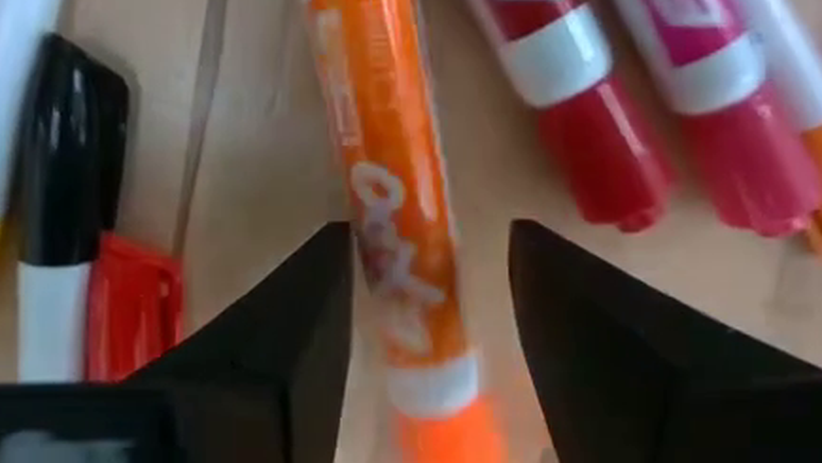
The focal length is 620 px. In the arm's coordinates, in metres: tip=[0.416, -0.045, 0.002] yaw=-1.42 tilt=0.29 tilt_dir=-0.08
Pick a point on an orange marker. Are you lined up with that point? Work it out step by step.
Orange marker: pixel (382, 191)
Going straight down, the gripper lands at: (442, 257)
Offset right in the image ≈ -0.012 m
Offset up in the image ≈ 0.013 m
Image right, in the arm's axes = (cos(yaw), sin(yaw)) = (cos(-1.42), sin(-1.42)) = (0.150, -0.989)
Image up, in the arm's axes = (-sin(yaw), cos(yaw)) = (0.989, 0.150)
Move = offset right · image right + offset up · image up = -0.012 · (0.150, -0.989) + 0.013 · (0.989, 0.150) = (0.011, 0.014) m
New position = tip + move = (0.416, -0.045) + (0.011, 0.014) = (0.427, -0.031) m
Length of the move = √(0.011² + 0.014²) = 0.018 m
Lined up (within 0.02 m)? 0.018 < 0.02, so yes
